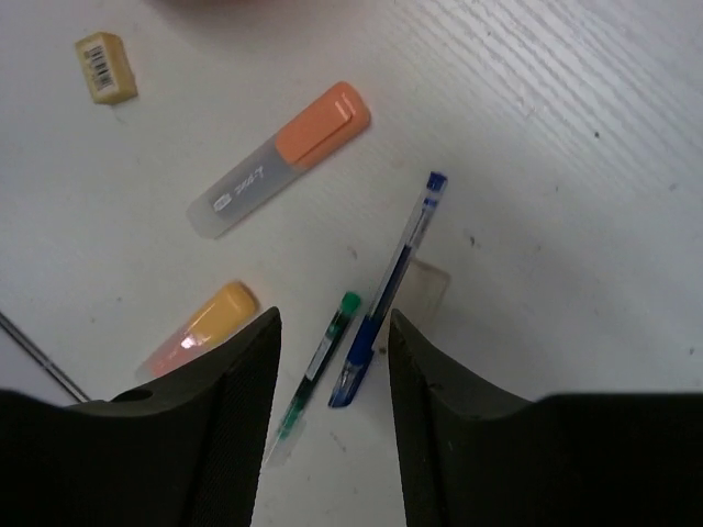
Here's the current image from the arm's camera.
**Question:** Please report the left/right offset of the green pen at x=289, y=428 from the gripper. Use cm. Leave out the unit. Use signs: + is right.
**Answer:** -3.5

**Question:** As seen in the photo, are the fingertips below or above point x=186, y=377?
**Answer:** Above

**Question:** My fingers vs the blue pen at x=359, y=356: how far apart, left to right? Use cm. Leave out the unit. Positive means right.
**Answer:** +1.1

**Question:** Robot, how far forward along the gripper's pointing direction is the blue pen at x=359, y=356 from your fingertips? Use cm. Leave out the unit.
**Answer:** 3.3

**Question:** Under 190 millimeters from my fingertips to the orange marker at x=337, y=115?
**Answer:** Yes

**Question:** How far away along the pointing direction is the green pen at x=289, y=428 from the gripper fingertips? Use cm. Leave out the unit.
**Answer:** 1.5

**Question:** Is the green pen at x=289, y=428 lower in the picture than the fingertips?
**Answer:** Yes

